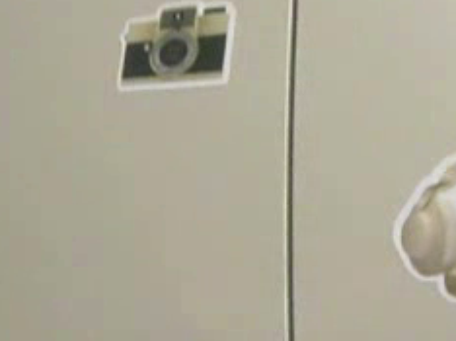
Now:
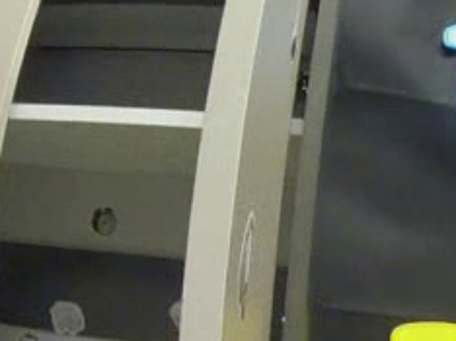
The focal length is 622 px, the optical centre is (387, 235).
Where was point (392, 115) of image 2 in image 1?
out of view
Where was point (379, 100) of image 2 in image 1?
out of view
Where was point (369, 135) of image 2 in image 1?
out of view
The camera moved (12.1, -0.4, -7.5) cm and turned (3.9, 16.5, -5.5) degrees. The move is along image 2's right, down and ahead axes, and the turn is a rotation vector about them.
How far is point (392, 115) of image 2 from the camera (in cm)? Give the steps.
Same point in image 1: out of view, so can't triangulate
Estimated depth ≈ 49.7 cm
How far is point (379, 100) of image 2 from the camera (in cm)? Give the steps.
Same point in image 1: out of view, so can't triangulate
Estimated depth ≈ 49.7 cm
